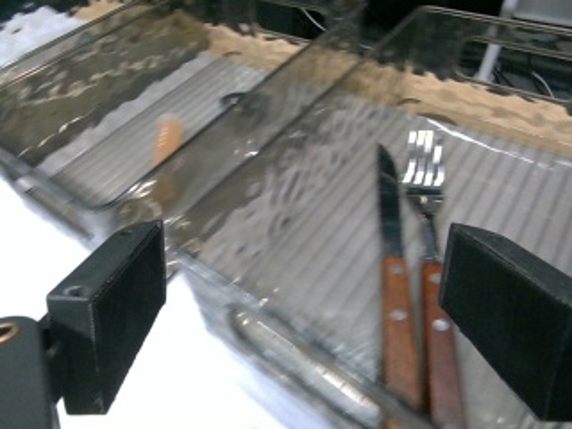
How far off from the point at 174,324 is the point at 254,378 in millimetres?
54

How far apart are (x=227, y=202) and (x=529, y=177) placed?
0.700 ft

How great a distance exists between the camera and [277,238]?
246 mm

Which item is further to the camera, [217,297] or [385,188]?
[385,188]

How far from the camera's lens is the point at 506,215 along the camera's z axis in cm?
25.1

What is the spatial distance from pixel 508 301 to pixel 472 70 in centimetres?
27.4

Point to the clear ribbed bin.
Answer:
(512,179)

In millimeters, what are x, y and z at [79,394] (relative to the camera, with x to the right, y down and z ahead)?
(-35, 31, 64)

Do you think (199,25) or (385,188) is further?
(199,25)

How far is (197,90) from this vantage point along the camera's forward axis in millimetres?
365

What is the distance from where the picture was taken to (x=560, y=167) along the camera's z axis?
0.910 ft

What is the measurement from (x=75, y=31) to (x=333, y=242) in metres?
0.256

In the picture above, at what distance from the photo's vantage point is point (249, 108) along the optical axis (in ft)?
0.739

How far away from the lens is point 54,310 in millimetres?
61

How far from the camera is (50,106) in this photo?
29.2 centimetres

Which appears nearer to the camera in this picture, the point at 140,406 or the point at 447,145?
the point at 140,406

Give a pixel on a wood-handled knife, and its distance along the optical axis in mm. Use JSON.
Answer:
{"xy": [392, 269], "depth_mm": 225}

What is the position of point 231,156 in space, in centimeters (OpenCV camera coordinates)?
(-3.3, -3.5, 23.1)

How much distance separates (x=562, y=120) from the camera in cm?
28.1
